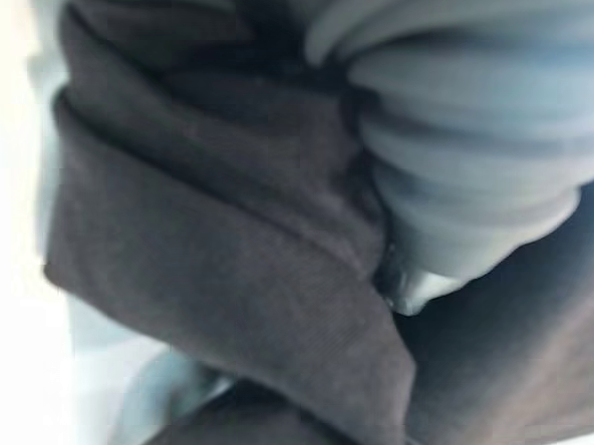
Give me the depth of the spot at pixel [435, 68].
A. 3.6 centimeters B. 5.0 centimeters C. 7.0 centimeters
C.
how far away is the spot at pixel [347, 63] from the camera in this shot
A. 3.5 centimeters B. 1.8 centimeters C. 6.8 centimeters D. 13.1 centimeters
C.
How far from the camera would you say the spot at pixel [560, 190] is?
A. 6.6 centimeters B. 11.8 centimeters
A.
The spot at pixel [528, 153] is how far from the camera?
A. 6.5 centimeters B. 3.1 centimeters
A.
What's the depth to the spot at pixel [503, 151]?
A. 7.3 centimeters B. 14.8 centimeters
A.
The spot at pixel [331, 7] is how far from the camera?
A. 10.7 centimeters B. 20.4 centimeters C. 2.9 centimeters D. 5.6 centimeters
D.
Please verify whether the lens is less than 3.6 centimeters from the spot at pixel [500, 215].
A. Yes B. No
B.
I'm wondering how far the spot at pixel [503, 151] is from the spot at pixel [435, 68].
A. 6.1 centimeters B. 4.0 centimeters C. 9.4 centimeters D. 2.6 centimeters
D.
